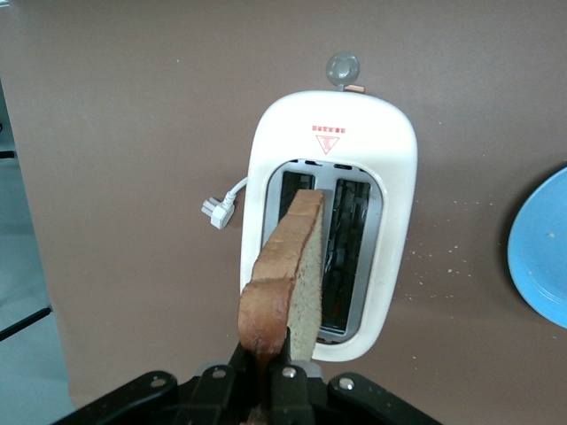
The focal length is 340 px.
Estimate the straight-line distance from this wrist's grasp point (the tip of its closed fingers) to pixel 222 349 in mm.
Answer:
387

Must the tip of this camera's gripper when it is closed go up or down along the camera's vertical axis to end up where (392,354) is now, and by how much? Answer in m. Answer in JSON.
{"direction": "down", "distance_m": 0.120}

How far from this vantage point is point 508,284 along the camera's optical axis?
393 mm

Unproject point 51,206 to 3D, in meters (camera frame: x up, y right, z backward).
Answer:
(0.015, -0.365, -0.529)

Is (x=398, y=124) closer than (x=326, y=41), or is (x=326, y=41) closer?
(x=398, y=124)

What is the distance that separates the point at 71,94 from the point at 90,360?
0.44m

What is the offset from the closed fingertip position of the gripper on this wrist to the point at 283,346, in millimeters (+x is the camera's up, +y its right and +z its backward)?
(10, 9, 27)

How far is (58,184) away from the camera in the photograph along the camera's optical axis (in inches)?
20.31

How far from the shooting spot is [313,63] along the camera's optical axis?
0.39m

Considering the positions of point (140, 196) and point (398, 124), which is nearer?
point (398, 124)

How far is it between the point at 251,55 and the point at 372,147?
238mm

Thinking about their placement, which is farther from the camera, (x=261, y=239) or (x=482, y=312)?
(x=482, y=312)

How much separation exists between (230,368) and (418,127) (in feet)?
1.12

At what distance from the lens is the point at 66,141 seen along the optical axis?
0.49m

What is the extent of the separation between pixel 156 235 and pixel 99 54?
0.25 m

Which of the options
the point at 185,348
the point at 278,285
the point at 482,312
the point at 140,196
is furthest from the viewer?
the point at 185,348

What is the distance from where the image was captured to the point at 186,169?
1.504ft

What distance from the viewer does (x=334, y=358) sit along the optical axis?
0.948 feet

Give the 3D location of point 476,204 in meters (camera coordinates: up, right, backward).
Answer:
(0.013, 0.212, -0.381)

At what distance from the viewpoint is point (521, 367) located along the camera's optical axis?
0.41 metres

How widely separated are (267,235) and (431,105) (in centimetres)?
23.7

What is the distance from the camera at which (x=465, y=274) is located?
1.319ft

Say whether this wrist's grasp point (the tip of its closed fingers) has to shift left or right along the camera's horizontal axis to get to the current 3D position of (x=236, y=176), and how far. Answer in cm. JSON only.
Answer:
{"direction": "left", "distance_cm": 5.4}

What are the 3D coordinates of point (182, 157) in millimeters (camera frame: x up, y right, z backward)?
(79, -139, -455)

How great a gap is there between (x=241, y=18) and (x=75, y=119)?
0.28m

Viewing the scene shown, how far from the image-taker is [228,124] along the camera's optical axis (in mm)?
429

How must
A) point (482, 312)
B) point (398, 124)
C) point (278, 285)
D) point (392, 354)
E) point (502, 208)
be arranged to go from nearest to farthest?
point (278, 285), point (398, 124), point (502, 208), point (482, 312), point (392, 354)
